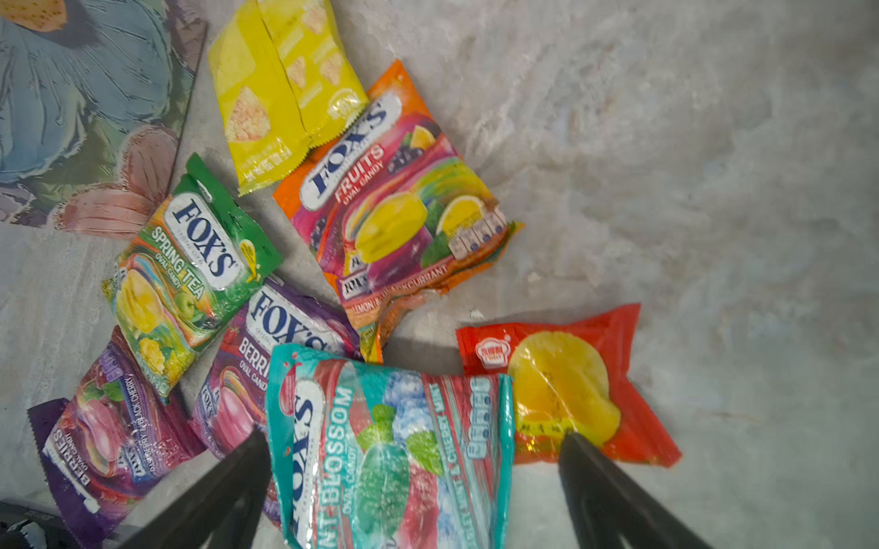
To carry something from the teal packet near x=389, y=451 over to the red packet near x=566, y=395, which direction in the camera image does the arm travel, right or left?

Right.

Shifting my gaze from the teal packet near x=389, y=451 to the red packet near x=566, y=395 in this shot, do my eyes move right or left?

Right.

